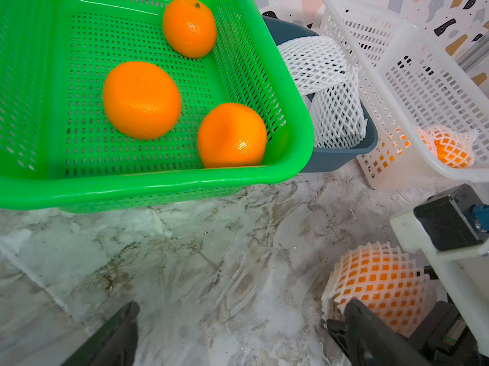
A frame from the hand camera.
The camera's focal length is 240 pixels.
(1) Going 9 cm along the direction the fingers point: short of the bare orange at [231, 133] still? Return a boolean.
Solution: true
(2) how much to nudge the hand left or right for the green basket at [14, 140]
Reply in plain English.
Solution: The left/right gap between the gripper fingers and the green basket measures 17.7 cm to the left.
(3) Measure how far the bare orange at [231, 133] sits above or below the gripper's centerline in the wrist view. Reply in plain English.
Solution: According to the wrist camera, the bare orange at [231, 133] sits relative to the claw's center line at 2.6 cm up.
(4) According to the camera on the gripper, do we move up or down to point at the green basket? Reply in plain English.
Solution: In the gripper's camera frame, the direction toward the green basket is up.
